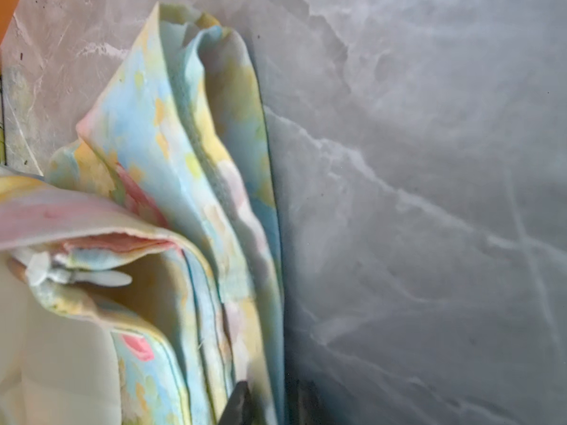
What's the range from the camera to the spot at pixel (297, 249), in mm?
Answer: Somewhere near 101 millimeters.
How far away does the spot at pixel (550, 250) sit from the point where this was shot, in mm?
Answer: Depth: 64 millimeters.
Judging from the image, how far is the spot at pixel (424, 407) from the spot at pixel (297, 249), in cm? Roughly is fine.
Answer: Around 5 centimeters, point to point.
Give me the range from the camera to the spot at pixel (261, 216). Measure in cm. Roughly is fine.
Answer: Its depth is about 10 centimeters.
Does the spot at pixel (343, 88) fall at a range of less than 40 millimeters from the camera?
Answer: No
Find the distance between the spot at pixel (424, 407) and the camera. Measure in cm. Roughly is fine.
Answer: 8 centimeters.
